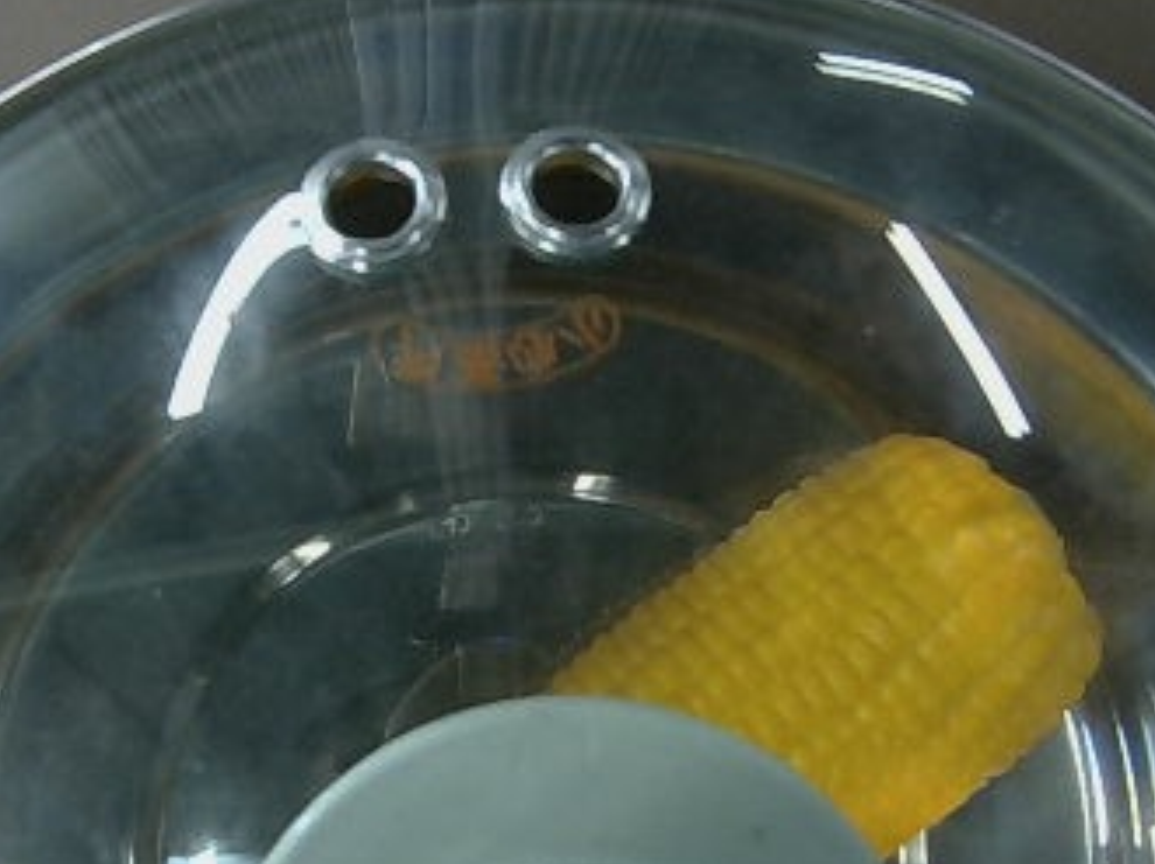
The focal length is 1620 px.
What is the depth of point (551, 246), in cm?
22.2
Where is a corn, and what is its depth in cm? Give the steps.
Location: (887, 631)
Endpoints: (743, 528), (953, 808)
Size in the image = √((953 − 743)² + (808 − 528)²) = 350 px
Actual size ≈ 5.0 cm
Depth = focal length × actual size ÷ size in the image = 1620 × 5.0 ÷ 350 = 23.1 cm
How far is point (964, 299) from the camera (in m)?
0.210
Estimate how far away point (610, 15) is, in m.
0.196
